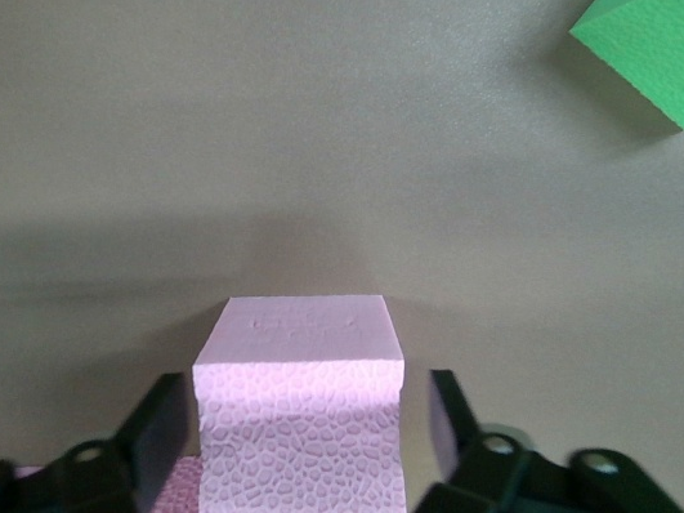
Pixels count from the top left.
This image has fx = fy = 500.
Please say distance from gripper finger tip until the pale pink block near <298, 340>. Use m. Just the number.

0.026

